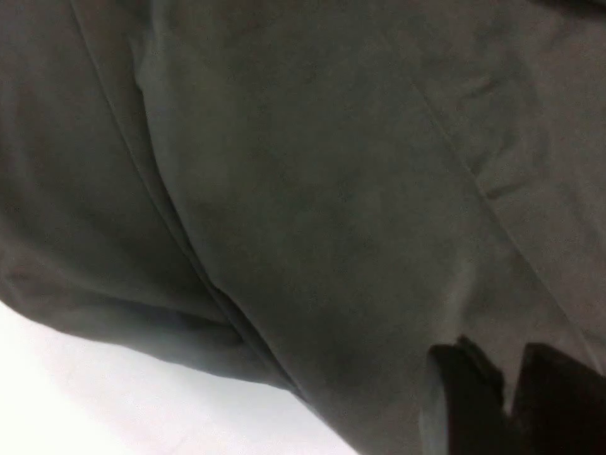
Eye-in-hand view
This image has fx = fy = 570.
Question: Estimate the distance from the camera to the cloth at (337, 157). Reply in plain English.
Answer: The cloth at (337, 157) has a depth from the camera of 268 mm.

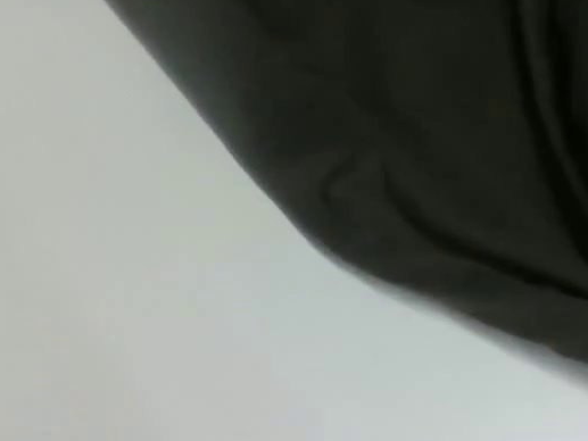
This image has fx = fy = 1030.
Question: Estimate the distance from the camera to point (515, 342). Reply in plain English.
Answer: Point (515, 342) has a depth from the camera of 361 mm.

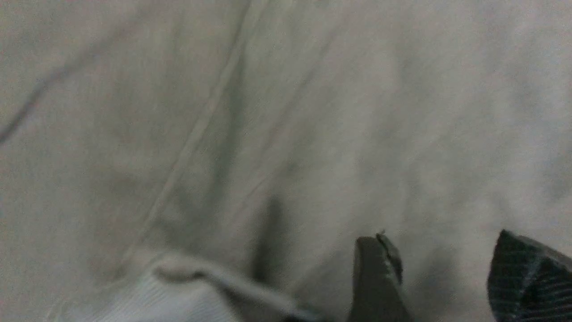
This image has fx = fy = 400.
Question: Estimate the distance from the camera to point (327, 285). Reply in plain English.
Answer: Point (327, 285) has a depth from the camera of 153 mm.

